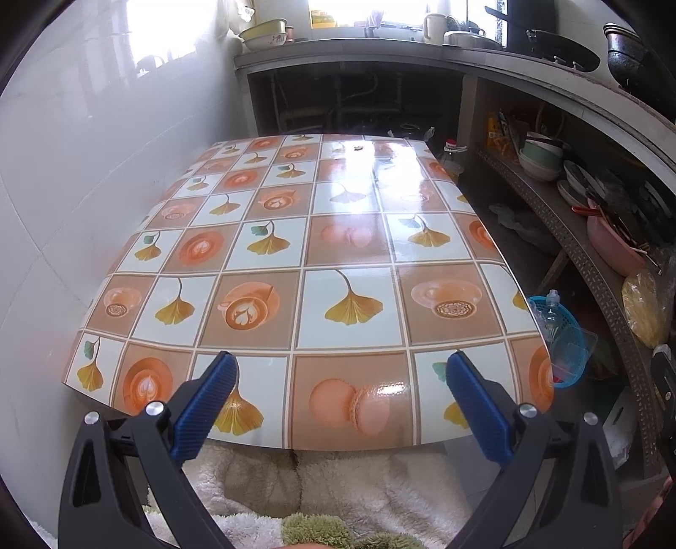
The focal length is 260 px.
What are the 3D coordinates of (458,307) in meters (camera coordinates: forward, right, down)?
(0.223, 0.112, 0.021)

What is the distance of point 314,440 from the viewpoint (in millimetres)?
159

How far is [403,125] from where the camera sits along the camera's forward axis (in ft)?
3.671

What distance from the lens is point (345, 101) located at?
118.2 cm

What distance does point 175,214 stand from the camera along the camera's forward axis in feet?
1.206

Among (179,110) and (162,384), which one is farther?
(179,110)

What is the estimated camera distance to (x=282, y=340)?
0.213 metres

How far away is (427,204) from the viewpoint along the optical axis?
338mm

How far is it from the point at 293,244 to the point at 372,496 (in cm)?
27.5

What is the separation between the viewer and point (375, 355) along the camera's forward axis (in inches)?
7.87

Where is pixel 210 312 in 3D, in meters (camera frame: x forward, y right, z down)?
(0.237, -0.129, 0.028)

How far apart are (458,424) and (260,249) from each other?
0.269 metres

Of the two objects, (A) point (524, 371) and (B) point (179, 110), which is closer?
(A) point (524, 371)

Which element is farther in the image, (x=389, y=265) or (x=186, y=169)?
(x=186, y=169)

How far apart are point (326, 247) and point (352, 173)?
0.192 meters

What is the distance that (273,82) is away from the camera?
1158 mm

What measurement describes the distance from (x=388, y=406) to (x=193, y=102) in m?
0.852
